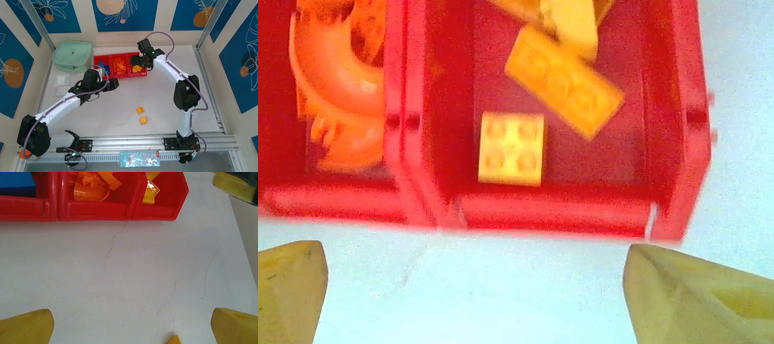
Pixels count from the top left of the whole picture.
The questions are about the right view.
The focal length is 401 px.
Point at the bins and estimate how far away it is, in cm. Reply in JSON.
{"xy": [554, 216], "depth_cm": 19.2}
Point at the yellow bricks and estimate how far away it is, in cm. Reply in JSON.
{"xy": [559, 79], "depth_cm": 21.2}
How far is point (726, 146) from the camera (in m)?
0.211
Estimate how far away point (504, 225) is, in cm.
20.2
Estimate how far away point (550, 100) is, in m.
0.224
